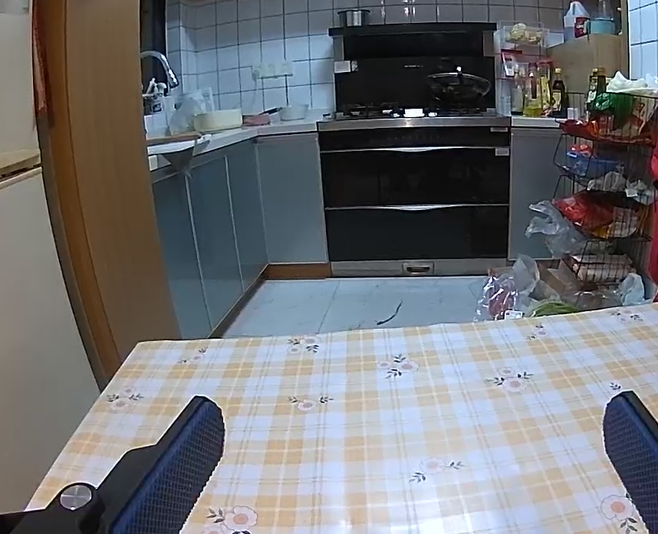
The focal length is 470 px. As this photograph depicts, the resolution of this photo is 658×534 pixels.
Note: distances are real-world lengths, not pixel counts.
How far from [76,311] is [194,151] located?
77.9cm

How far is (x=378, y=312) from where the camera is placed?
2.03m

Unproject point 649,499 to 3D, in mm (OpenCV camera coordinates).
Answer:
(65, 50, 73)

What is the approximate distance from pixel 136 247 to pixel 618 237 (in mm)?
1582

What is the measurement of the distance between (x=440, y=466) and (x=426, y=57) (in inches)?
92.61

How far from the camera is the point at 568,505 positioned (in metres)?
0.42

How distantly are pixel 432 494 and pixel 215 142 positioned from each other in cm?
156.2

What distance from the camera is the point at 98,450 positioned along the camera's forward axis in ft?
1.97

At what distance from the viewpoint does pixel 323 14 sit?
248.8cm

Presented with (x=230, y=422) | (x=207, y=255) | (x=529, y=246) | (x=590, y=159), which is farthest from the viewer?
(x=529, y=246)

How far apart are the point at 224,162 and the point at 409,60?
1.22 meters

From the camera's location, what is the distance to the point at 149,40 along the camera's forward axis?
8.022 feet

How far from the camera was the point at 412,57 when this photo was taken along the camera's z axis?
7.816 feet

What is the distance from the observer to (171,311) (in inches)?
52.10

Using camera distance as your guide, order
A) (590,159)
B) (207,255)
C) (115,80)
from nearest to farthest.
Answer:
1. (115,80)
2. (590,159)
3. (207,255)

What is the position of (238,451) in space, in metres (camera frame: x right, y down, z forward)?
(-0.128, 0.244, 0.591)

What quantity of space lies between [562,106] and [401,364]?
1827 mm

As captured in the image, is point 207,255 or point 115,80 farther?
point 207,255

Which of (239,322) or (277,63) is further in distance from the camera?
(277,63)

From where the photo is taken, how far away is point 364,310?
6.771 feet

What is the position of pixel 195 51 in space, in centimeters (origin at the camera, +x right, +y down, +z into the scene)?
(-89.3, -134.1, 269.4)

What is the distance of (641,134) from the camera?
134.0 centimetres
